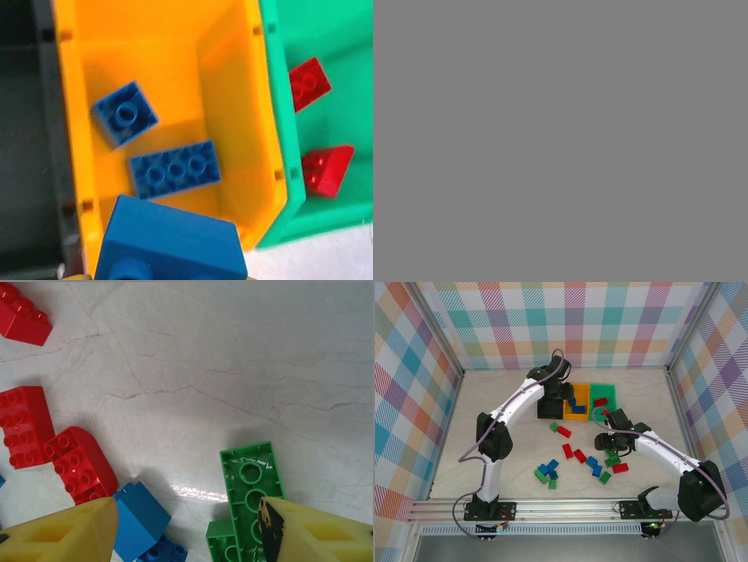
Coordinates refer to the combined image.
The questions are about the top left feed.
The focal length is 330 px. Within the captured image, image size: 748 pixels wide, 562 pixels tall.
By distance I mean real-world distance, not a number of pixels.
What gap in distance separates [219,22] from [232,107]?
2.32 inches

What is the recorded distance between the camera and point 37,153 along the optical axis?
22.9 centimetres

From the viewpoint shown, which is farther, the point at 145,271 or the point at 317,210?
the point at 317,210

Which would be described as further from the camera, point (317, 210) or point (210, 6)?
point (317, 210)

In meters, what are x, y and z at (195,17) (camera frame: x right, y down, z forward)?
(0.005, -0.082, 0.233)

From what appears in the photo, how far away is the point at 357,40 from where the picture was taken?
284 millimetres

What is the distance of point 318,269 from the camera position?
30.2 centimetres

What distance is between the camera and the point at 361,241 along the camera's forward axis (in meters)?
0.32

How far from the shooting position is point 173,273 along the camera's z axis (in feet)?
0.24

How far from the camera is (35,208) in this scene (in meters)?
0.22

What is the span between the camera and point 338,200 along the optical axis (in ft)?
0.91

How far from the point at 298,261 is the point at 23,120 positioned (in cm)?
25.5

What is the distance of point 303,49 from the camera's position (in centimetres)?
31.1

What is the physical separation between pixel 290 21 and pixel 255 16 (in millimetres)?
70

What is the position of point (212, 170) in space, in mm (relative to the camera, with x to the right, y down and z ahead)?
(18, 23, 245)

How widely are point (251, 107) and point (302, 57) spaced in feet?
0.42

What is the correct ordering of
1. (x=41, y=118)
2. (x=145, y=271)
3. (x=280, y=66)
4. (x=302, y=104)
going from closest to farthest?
(x=145, y=271)
(x=280, y=66)
(x=41, y=118)
(x=302, y=104)
